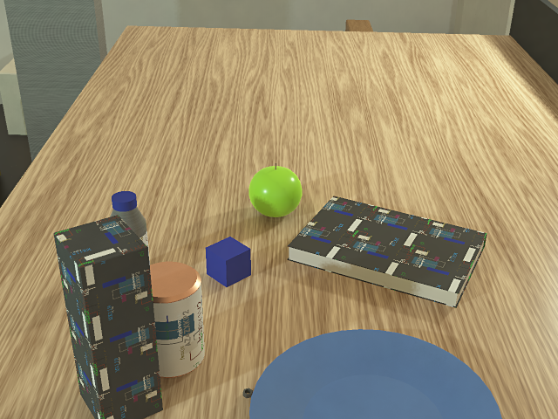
Work out how far the box at pixel (x=111, y=318) is from the camera's viewpoint. Measure in m.

It's 0.668 meters away.

What depth does the camera see the block at pixel (x=228, y=261) at? Measure in m.

Maybe 0.931 meters.

How far apart are the box at pixel (x=111, y=318) and the book at pixel (x=391, y=250) in real space, point to point? Measure in m.

0.447 meters or so.

How much distance separates the camera from the book at pixel (x=391, y=250)? Measure in m.

The depth is 0.988 meters.

If I'm looking through this camera, how far away is the can at pixel (x=177, y=318)? Measure in m.

Somewhere near 0.758 meters.

Of the two, point (x=73, y=367) and point (x=21, y=200), which is closest to the camera?

Point (x=73, y=367), by the look of it.

what is distance of point (x=23, y=229) to the camera
Measure in m.

Point (x=23, y=229) sits about 1.070 meters away.

Is distance camera to point (x=448, y=229) smaller than 2.3 meters? True or false?

true

